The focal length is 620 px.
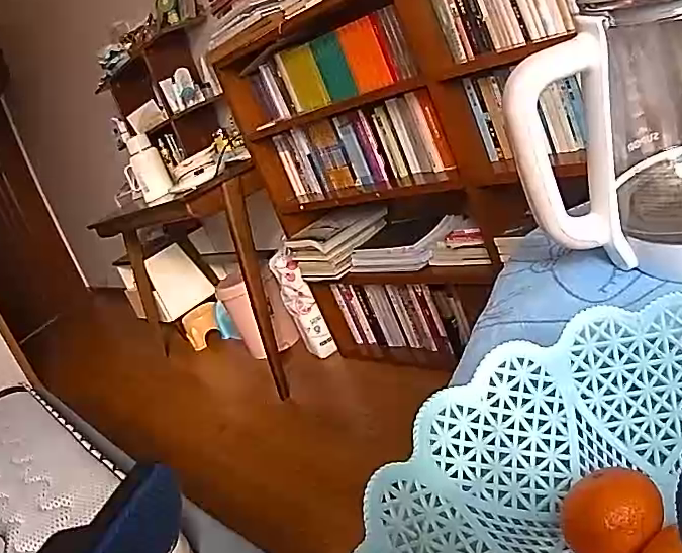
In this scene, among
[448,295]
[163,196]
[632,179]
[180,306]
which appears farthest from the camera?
[180,306]

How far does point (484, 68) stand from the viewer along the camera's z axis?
1298mm

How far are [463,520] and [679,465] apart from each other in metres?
0.096

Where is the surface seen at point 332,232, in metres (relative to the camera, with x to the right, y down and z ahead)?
(-0.026, -0.135, 1.917)

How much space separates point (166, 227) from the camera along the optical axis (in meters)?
3.133

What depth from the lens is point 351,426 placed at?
1784mm

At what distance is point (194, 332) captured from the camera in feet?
9.610

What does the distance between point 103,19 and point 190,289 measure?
58.15 inches

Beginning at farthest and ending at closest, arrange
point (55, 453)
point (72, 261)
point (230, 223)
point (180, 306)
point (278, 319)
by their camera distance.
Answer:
point (72, 261) → point (180, 306) → point (278, 319) → point (230, 223) → point (55, 453)

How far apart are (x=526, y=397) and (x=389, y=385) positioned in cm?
167.6

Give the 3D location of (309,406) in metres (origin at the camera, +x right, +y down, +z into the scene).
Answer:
(-0.106, 0.420, 1.998)

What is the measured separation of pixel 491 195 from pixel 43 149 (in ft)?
14.065

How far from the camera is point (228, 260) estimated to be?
304.9 centimetres

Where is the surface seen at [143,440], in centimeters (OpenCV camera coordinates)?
(-77.2, 62.1, 226.5)

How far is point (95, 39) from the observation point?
3039mm

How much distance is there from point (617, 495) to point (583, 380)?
0.233 ft

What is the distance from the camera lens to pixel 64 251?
17.191ft

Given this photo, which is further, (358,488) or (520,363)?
(358,488)

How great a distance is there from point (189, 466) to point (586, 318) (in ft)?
6.226

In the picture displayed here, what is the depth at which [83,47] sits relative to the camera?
319.2 centimetres

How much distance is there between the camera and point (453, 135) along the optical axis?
1.412 m

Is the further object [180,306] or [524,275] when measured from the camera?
[180,306]

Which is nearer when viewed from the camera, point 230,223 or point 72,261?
point 230,223
